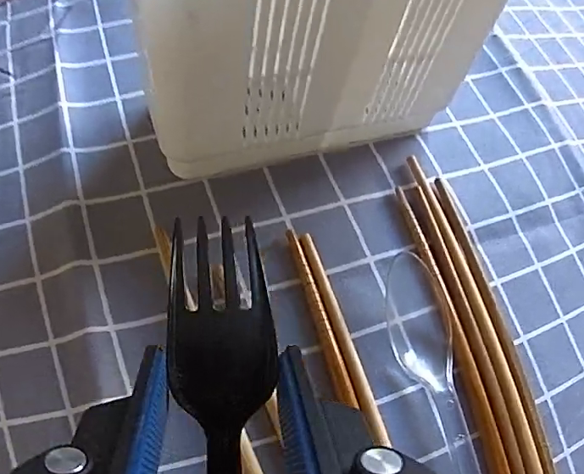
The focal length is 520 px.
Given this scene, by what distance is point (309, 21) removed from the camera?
0.153 metres

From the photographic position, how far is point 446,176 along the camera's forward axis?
0.240 meters

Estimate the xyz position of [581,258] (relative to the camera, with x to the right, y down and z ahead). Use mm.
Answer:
(146, 10, 233)

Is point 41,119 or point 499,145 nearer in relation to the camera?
point 41,119

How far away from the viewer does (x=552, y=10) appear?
327mm

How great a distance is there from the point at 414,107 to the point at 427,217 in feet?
0.159

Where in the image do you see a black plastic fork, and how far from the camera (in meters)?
(223,359), 0.119 meters

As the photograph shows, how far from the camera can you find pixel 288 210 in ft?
0.718

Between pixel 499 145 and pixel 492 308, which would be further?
pixel 499 145

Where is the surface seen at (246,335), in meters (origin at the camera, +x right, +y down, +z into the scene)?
(-0.011, 0.023, 0.123)

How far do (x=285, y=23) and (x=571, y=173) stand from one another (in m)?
0.188

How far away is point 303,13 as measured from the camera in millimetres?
149

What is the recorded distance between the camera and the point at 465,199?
235 mm

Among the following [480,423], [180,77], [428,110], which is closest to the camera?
[180,77]

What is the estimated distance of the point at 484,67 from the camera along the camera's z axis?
0.915 feet

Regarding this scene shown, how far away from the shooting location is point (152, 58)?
15.1 centimetres

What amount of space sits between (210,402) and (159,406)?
0.014 m

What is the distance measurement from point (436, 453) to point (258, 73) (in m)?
0.153

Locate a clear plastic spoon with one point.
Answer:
[420, 334]
